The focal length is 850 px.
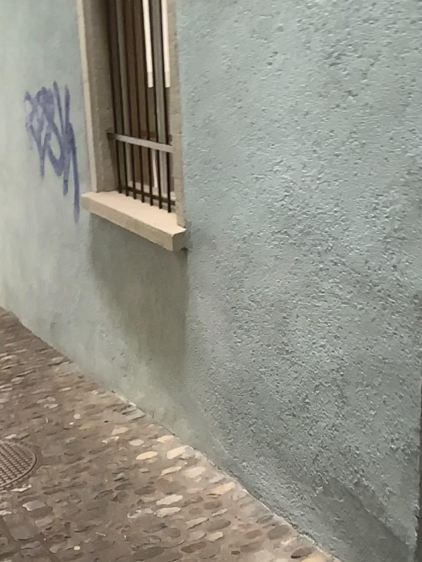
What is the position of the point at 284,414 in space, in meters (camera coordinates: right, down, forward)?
(0.27, 0.49, 3.09)

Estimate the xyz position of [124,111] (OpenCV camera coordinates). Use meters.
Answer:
(-0.45, -0.87, 4.40)

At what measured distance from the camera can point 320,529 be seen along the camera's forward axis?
2.95 metres

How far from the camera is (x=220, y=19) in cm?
314

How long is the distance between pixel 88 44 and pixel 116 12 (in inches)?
12.9

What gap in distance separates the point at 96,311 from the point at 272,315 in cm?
206

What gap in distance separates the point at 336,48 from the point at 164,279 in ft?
6.08

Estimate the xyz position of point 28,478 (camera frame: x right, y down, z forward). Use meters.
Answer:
(-0.80, 0.87, 3.77)

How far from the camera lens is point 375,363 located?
2.51 m

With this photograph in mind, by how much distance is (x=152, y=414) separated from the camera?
4375 mm

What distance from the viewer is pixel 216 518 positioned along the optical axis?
10.7 ft

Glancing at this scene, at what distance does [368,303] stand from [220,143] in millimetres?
1084

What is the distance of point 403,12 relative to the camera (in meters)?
2.15

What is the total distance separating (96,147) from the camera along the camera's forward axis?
4.67 m

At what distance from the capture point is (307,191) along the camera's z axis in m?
2.73

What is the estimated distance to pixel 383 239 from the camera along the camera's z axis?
2381mm
